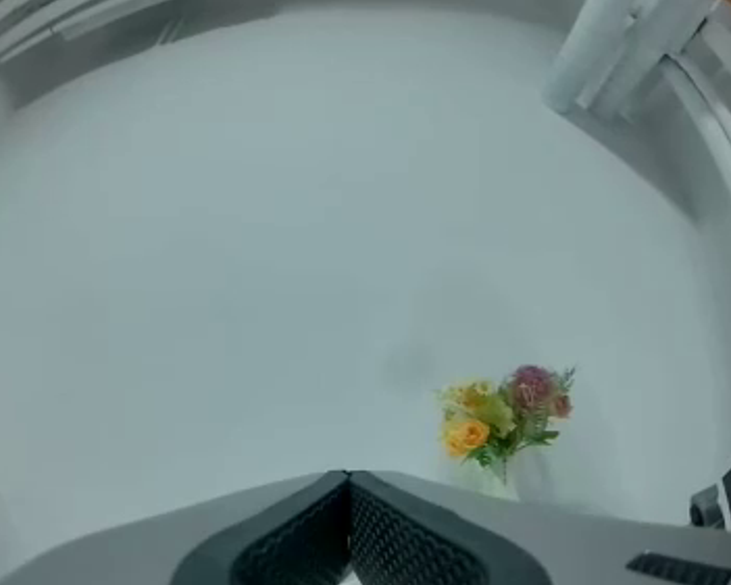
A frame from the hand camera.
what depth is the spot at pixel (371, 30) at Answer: 1.112 m.
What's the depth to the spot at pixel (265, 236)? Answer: 0.801 m.
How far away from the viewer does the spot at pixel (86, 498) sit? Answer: 0.565 m.
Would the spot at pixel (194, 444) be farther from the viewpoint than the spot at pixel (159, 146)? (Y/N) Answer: N.
